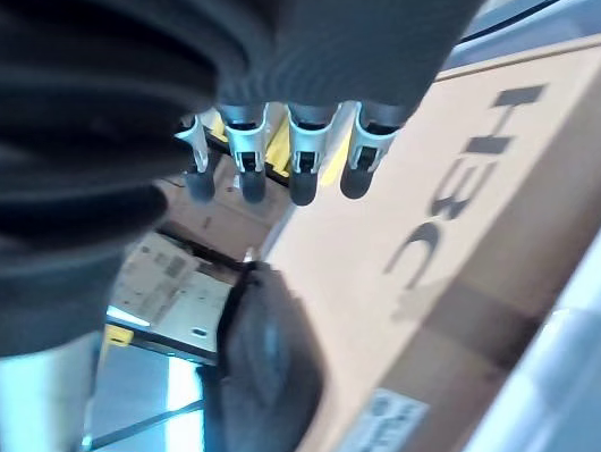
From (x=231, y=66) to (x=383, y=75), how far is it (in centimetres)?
3.8

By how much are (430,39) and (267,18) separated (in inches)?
1.46

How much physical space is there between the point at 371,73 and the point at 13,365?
113 millimetres

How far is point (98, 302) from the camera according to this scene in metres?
0.084

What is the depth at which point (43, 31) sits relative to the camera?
0.145ft

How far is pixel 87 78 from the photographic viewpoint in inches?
1.98

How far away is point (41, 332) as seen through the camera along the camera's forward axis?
0.074m

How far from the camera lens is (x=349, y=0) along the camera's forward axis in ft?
0.221

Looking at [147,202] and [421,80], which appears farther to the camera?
[421,80]

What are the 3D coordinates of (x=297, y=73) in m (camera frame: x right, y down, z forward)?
(-0.001, -0.034, 0.083)

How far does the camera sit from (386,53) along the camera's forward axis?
83mm

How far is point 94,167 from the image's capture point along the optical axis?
0.056 meters

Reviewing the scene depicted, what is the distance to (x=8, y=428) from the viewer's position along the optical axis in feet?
0.334

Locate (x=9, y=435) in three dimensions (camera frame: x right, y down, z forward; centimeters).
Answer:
(-9.4, 6.8, 10.4)

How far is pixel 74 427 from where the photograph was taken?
119 millimetres

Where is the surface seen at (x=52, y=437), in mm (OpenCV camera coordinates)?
(-86, 74, 113)

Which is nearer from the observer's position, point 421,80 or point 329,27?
point 329,27

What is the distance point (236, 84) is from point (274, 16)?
0.019 metres

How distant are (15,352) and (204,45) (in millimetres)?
81

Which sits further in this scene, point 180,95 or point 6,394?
point 6,394
